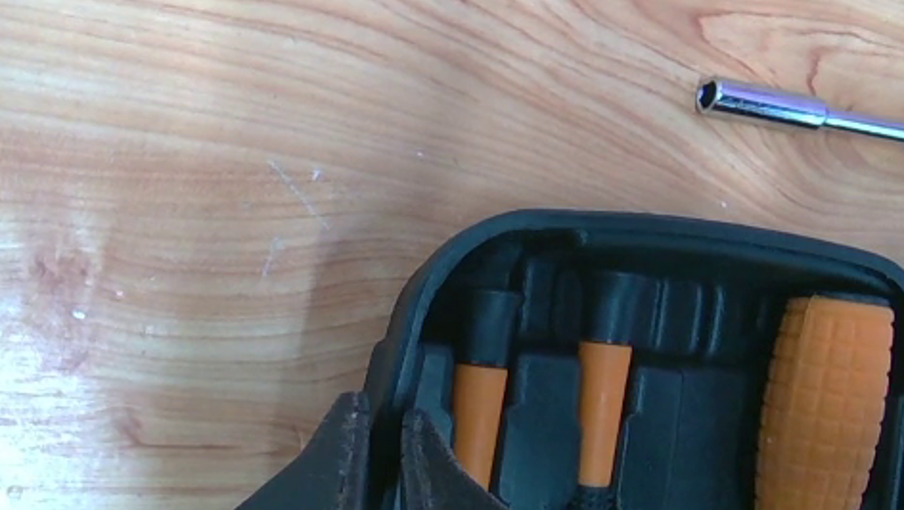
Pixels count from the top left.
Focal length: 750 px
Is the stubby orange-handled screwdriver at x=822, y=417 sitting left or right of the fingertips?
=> right
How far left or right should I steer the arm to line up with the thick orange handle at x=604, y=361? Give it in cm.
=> 4.8 cm to the right
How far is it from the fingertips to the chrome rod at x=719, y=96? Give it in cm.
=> around 12.4 cm
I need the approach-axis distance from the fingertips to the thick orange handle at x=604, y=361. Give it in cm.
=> around 2.1 cm
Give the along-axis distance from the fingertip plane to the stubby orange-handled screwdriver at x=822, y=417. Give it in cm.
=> around 1.7 cm
